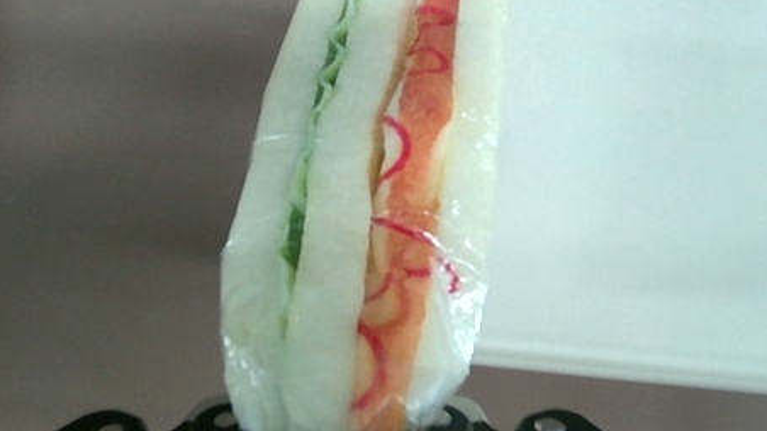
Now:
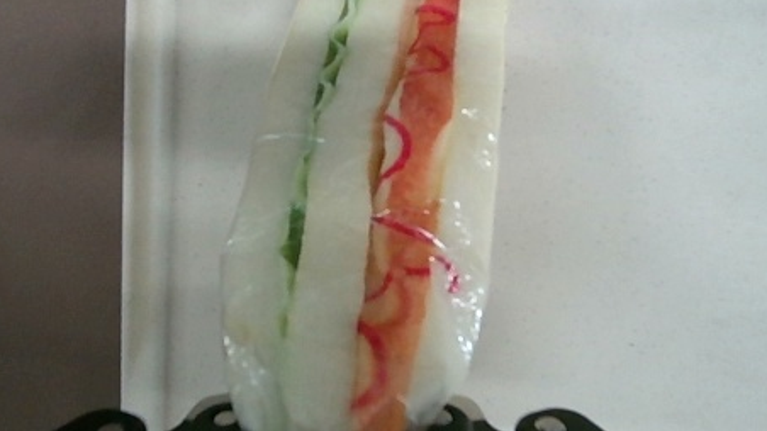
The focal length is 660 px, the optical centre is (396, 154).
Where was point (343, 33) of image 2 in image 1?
moved
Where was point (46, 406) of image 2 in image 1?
hidden
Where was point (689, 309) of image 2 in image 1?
[618, 171]
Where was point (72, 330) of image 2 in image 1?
hidden
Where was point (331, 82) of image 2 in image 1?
moved
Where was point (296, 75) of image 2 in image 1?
moved
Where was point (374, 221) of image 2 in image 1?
moved
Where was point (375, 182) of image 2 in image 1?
moved
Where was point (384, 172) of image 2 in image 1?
moved
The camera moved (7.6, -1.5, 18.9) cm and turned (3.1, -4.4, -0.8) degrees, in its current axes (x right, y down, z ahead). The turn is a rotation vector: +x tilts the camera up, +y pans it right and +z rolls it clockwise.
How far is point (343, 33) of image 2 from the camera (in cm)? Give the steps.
Match in image 1: it moved, so can't triangulate
Depth by eye ≈ 16.0 cm
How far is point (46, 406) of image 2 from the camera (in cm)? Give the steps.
Match in image 1: hidden, so can't triangulate
Depth by eye ≈ 23.6 cm
